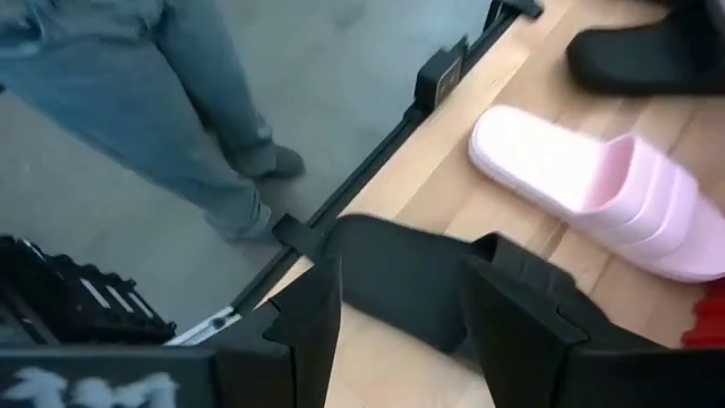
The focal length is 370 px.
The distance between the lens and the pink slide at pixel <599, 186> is 13.1 inches.
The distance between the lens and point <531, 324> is 2.6 inches.
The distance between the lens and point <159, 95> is 23.9 inches.
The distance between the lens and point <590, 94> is 16.4 inches.
